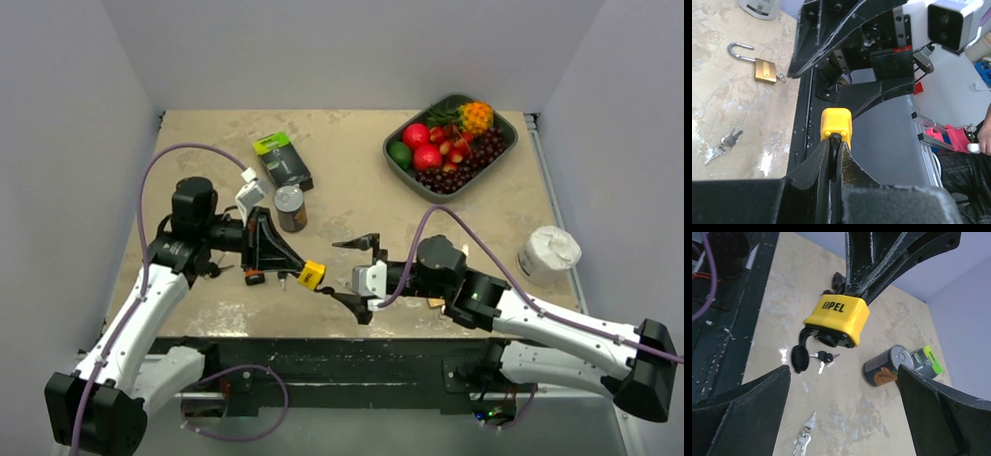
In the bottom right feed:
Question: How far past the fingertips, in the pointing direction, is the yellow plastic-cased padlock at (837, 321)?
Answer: ~2.2 cm

